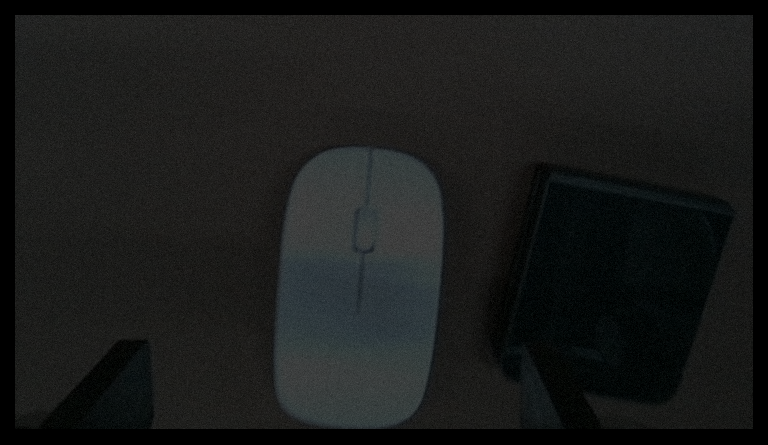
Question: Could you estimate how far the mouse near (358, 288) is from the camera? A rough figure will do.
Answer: 0.22 metres

